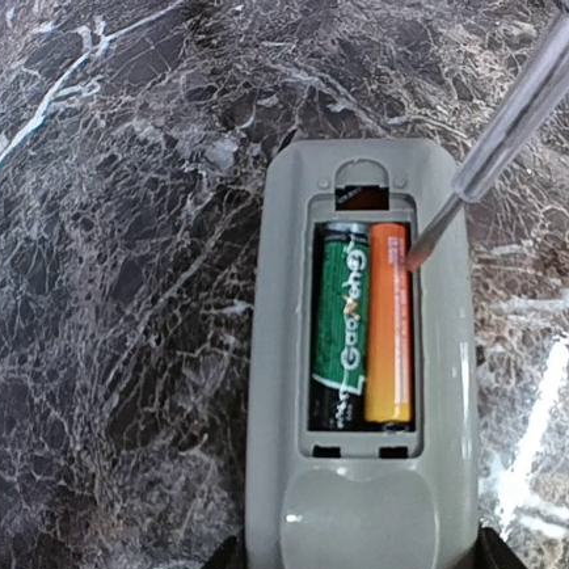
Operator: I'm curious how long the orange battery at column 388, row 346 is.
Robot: 4.2 centimeters
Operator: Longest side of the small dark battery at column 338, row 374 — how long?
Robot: 4.4 centimeters
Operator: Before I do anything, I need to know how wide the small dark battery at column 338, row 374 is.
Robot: 1.1 centimeters
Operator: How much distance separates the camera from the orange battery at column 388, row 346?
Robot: 8.9 centimeters
